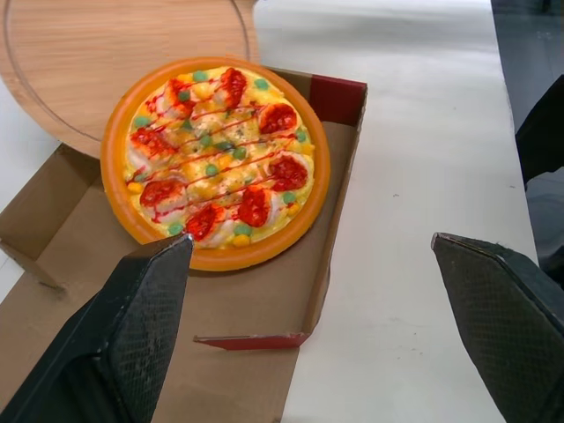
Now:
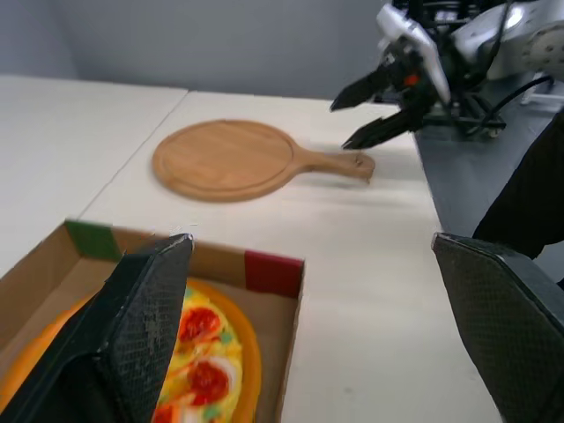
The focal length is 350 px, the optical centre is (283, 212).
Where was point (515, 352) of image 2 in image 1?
on the gripper
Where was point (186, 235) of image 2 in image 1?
on the gripper
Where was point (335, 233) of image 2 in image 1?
[393, 74]
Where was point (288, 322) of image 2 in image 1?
[348, 143]
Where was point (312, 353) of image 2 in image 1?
[369, 167]
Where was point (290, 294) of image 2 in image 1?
[350, 122]
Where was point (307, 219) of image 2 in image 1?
[366, 62]
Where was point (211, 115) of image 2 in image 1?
out of view
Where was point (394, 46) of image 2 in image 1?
out of view
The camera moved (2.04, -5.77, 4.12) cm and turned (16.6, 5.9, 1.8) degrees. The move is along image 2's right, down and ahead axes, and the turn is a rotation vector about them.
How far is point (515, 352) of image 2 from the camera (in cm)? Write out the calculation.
Match in image 1: it moves with the camera, so can't triangulate
Depth ≈ 6.8 cm
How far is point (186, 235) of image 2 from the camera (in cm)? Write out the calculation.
Match in image 1: it moves with the camera, so can't triangulate
Depth ≈ 9.8 cm
